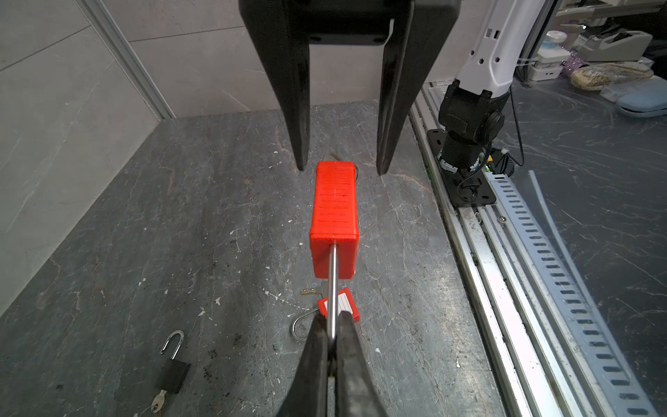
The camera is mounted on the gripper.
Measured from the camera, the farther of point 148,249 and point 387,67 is point 148,249.
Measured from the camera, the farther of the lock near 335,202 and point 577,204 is point 577,204.
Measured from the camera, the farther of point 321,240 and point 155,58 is point 155,58.
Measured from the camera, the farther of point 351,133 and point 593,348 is point 351,133.
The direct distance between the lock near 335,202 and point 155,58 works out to 79.5 centimetres.
